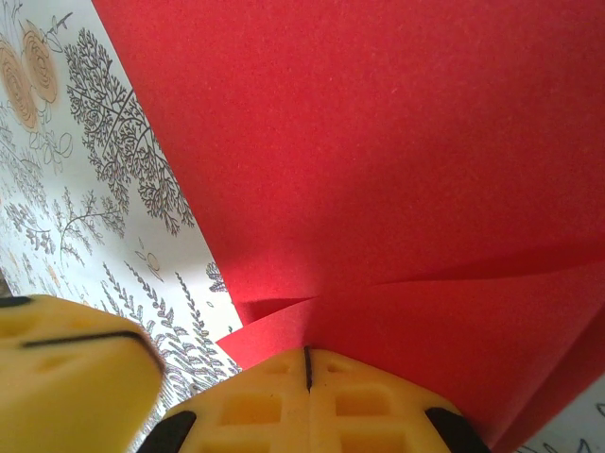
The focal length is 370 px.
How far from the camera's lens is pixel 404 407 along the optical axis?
0.063 meters

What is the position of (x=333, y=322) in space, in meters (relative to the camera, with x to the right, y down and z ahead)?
(0.006, 0.021, 0.082)

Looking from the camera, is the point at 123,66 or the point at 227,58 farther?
the point at 123,66

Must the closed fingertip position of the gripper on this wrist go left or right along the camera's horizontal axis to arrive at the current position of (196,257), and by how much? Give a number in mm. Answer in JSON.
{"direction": "left", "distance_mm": 35}

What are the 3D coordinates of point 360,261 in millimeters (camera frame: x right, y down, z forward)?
(11, 7, 71)

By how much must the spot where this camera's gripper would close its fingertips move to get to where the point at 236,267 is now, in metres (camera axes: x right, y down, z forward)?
(-0.020, -0.024, 0.008)

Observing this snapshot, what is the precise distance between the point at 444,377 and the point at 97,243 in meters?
0.163

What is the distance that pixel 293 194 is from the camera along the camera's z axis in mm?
77

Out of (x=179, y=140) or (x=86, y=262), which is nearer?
(x=179, y=140)

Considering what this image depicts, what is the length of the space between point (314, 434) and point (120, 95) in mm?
107

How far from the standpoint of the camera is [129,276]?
15.8 centimetres

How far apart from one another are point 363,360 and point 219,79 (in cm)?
6.8

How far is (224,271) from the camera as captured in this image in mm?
106

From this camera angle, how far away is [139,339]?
0.077m

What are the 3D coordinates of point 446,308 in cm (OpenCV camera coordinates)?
(2.4, 1.4, 6.1)

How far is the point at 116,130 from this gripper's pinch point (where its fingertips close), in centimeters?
9.6

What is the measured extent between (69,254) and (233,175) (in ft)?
0.570

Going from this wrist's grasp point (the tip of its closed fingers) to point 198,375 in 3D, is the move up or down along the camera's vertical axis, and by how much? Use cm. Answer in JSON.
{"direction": "down", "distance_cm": 2.4}

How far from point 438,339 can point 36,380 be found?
6.9cm

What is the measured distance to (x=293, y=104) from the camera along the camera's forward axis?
0.226 ft

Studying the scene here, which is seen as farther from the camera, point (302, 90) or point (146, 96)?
point (146, 96)

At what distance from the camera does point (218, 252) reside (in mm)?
104

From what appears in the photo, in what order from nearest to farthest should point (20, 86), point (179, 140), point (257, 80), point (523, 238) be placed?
point (523, 238)
point (257, 80)
point (179, 140)
point (20, 86)

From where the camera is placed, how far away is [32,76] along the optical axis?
153mm

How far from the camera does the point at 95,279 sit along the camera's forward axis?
19.5cm

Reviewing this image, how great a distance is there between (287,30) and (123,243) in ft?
0.392

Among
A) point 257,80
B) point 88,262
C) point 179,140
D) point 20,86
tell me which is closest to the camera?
point 257,80
